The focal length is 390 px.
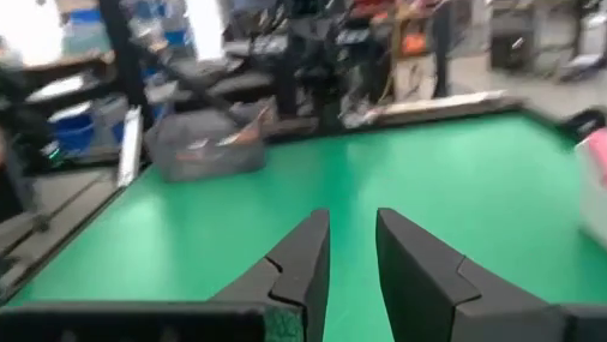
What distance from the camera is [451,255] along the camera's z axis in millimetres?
76

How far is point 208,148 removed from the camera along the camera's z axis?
631 millimetres

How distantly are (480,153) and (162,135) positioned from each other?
21.62 inches

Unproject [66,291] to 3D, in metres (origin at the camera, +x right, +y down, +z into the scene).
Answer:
(-0.237, 0.120, 0.398)

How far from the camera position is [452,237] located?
389 mm

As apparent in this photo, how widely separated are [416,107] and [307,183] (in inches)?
12.72

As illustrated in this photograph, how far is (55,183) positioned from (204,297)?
49.1cm

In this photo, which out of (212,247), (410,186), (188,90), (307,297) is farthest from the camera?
(188,90)

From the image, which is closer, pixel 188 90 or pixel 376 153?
pixel 376 153

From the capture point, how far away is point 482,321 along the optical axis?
0.06 m

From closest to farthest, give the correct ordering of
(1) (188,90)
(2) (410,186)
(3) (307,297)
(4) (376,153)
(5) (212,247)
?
(3) (307,297)
(5) (212,247)
(2) (410,186)
(4) (376,153)
(1) (188,90)

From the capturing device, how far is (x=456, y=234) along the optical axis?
390 millimetres

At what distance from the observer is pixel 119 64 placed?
26.24 inches

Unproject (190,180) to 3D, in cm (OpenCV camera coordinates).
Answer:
(-18.2, 1.5, 63.5)

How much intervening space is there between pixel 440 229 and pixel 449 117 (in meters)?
0.41

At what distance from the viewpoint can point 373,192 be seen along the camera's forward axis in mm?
503

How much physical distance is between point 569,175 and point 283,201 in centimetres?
36.0

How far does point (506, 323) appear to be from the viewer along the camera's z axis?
0.05 m

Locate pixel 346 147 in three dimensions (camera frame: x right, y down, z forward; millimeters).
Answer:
(74, -42, 673)

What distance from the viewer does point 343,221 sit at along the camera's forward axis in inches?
17.64

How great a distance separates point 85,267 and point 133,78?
37.0cm

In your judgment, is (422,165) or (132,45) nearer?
(422,165)
